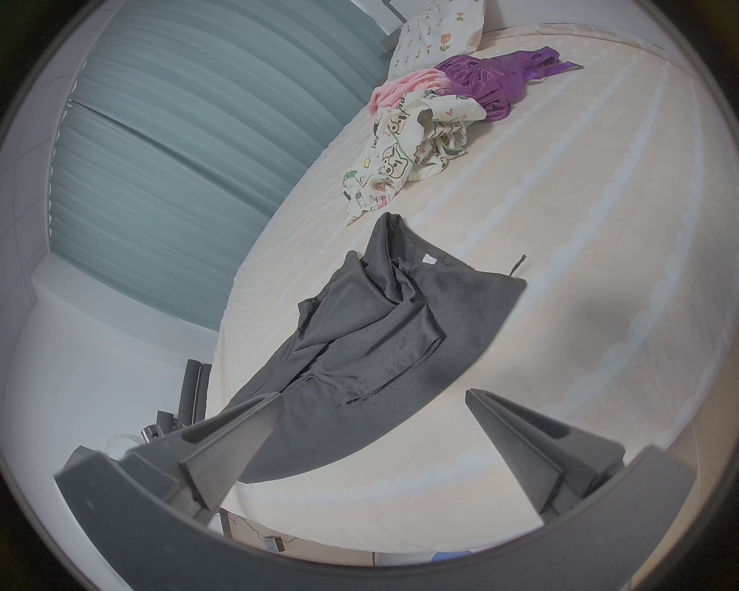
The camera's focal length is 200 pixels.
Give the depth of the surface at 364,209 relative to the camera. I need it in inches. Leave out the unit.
12.8
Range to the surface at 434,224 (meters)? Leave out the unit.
0.216
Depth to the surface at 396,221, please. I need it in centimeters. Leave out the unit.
24.7
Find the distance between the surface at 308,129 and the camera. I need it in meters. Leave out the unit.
1.114
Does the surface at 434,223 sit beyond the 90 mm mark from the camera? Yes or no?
Yes
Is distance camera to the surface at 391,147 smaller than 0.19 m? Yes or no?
No
